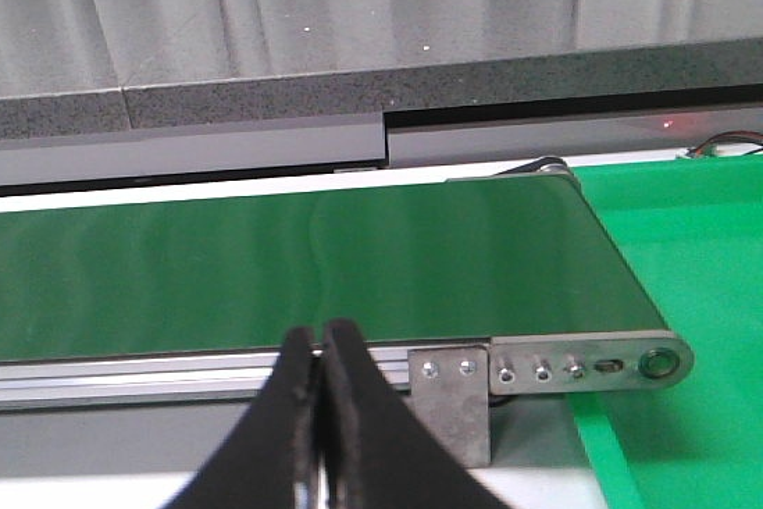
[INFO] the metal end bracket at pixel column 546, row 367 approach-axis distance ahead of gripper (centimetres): 15
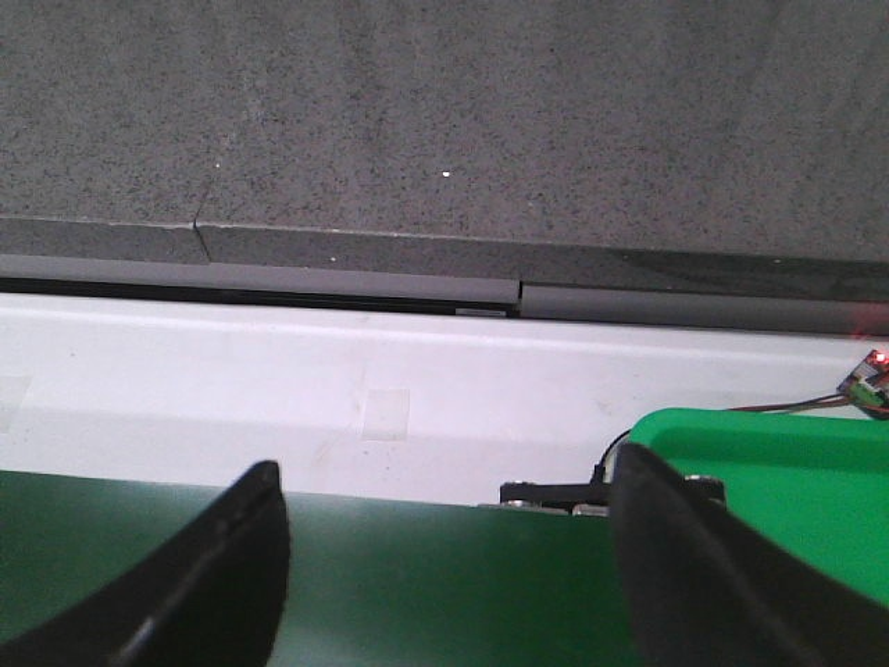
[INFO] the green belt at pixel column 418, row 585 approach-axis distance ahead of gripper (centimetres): 18
